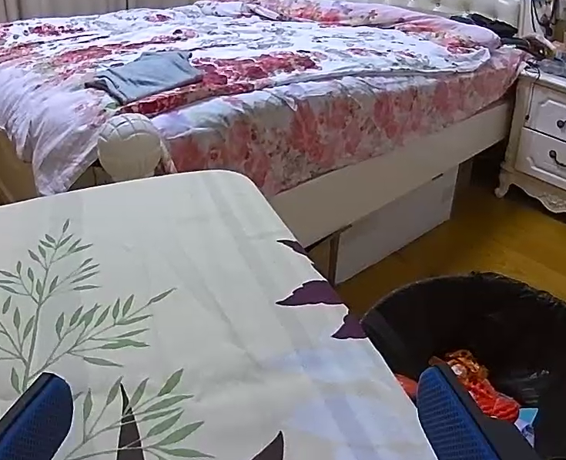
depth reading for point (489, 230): 1.631 m
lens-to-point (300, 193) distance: 0.979 m
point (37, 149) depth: 0.688 m
